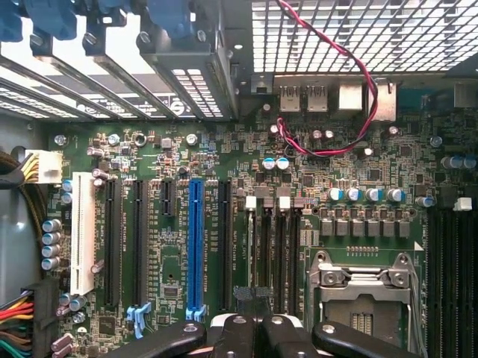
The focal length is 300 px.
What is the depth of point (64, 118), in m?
0.208
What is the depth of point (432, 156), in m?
0.203
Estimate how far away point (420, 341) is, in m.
0.196
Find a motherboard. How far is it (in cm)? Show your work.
Location: (199, 212)
Endpoints: (62, 226), (428, 221)
Size in pixels = sqrt((428 - 62)^2 + (226 - 221)^2) = 366 px
Real size ≈ 26.4 cm
Distance = focal length * real size / size in pixels = 300 * 26.4 / 366 = 21.6 cm
